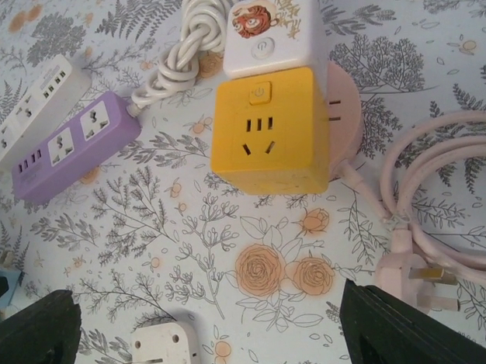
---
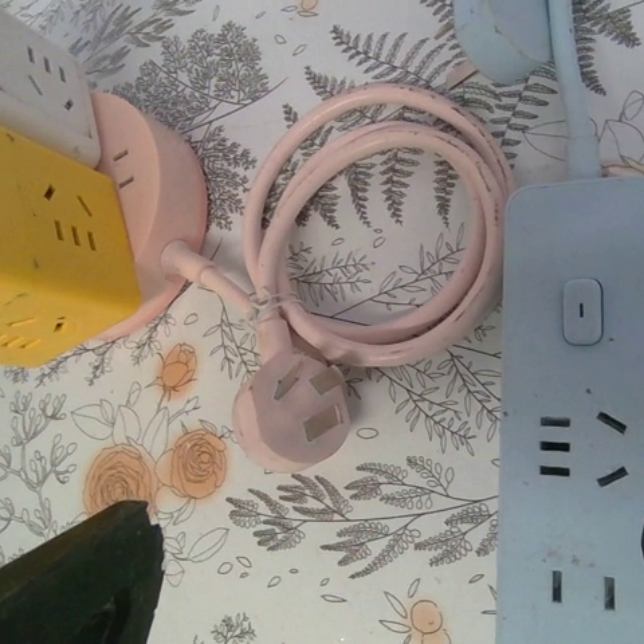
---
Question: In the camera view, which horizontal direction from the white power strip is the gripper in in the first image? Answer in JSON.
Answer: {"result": "right"}

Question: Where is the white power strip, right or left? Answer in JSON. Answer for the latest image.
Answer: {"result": "right"}

